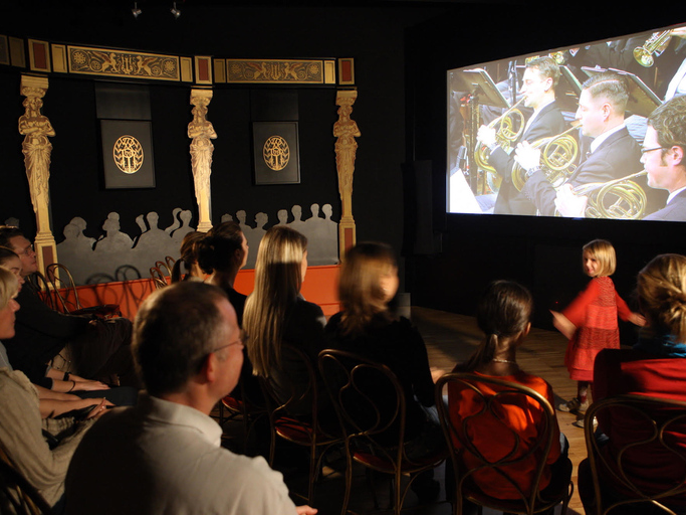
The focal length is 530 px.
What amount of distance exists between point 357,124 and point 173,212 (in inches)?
102

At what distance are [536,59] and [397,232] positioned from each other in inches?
110

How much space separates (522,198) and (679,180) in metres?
1.61

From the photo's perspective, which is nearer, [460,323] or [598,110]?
[598,110]

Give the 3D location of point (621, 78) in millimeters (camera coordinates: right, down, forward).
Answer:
(2518, -1614, 4723)

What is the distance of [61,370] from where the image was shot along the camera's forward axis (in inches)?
112

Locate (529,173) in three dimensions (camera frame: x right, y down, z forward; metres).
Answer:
(2.01, -0.90, 5.62)

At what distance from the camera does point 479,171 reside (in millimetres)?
6216

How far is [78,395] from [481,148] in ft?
16.6

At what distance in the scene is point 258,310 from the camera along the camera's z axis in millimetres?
2159

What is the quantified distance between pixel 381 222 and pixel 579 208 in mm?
2716

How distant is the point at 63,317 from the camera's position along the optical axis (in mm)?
2803

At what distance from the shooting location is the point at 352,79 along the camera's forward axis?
6753mm

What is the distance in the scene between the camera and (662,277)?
1591 millimetres

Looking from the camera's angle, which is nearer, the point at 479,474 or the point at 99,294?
the point at 479,474

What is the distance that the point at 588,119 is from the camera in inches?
196

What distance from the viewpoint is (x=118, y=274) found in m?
5.85

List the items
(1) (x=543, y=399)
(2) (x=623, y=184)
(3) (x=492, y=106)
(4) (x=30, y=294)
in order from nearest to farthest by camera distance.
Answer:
(1) (x=543, y=399) → (4) (x=30, y=294) → (2) (x=623, y=184) → (3) (x=492, y=106)

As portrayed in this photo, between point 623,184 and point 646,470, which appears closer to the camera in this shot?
point 646,470

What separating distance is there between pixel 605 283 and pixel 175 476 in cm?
284

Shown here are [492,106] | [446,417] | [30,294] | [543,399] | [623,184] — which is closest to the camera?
[543,399]

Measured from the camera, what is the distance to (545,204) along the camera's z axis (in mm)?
5501

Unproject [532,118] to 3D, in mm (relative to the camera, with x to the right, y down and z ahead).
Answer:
(1994, -1461, 5500)
